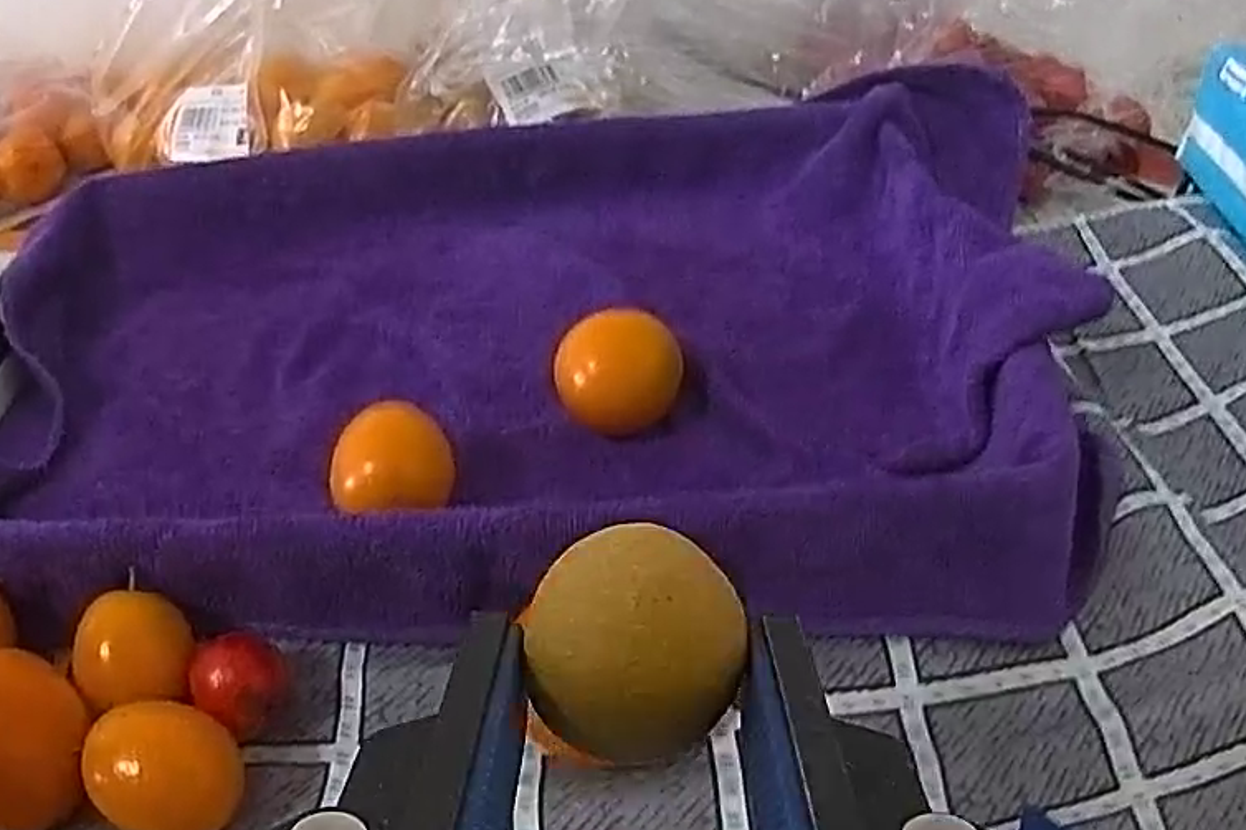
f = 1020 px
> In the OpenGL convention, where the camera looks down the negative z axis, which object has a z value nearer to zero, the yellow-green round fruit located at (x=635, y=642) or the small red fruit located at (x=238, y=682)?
the yellow-green round fruit
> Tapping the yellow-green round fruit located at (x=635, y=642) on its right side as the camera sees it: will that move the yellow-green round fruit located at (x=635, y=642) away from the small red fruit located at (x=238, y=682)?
no
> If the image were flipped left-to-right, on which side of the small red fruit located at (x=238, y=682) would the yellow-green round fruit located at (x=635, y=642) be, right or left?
left
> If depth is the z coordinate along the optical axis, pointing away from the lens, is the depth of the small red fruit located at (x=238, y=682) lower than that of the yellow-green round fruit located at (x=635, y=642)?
no
